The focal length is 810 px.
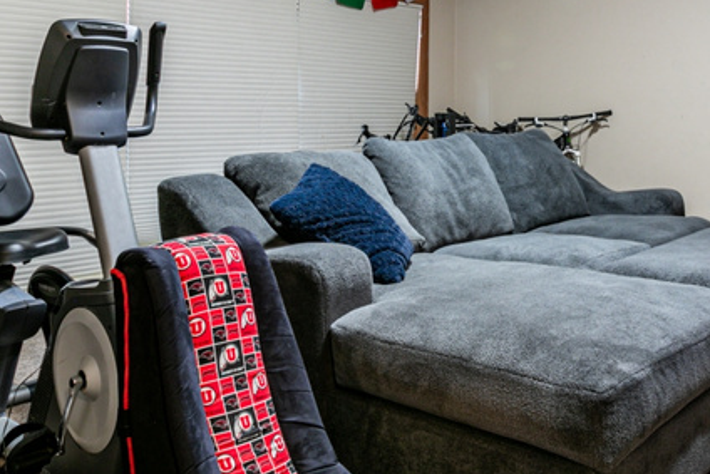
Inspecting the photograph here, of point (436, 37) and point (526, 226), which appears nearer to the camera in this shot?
point (526, 226)

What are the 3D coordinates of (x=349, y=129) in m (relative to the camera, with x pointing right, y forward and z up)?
(-0.01, 5.62, 0.75)

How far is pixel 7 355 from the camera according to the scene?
2.66 m

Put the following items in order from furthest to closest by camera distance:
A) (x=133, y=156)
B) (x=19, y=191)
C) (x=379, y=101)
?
(x=379, y=101), (x=133, y=156), (x=19, y=191)

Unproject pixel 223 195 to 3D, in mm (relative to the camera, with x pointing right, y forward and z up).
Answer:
(-400, 2724, 143)

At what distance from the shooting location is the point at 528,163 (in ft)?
13.0

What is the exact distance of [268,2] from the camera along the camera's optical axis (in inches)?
201

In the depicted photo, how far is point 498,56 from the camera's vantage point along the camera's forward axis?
5985 mm

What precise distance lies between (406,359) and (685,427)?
734 millimetres

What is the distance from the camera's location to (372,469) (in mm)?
2168

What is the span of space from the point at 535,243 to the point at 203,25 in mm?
2574

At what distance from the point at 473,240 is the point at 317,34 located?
8.13 ft

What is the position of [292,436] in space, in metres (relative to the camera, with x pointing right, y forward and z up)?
(-0.12, 1.83, -0.42)

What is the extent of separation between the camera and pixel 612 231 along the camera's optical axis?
3.49 metres

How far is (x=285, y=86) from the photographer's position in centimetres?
525

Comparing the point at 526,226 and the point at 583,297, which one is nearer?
the point at 583,297

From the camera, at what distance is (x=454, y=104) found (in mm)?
6347

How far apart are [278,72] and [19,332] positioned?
9.82 ft

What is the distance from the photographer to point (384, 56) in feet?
18.9

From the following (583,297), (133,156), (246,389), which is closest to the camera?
(246,389)

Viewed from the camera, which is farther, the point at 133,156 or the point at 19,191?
the point at 133,156

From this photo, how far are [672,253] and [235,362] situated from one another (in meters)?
1.82

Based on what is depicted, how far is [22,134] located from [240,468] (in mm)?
1000
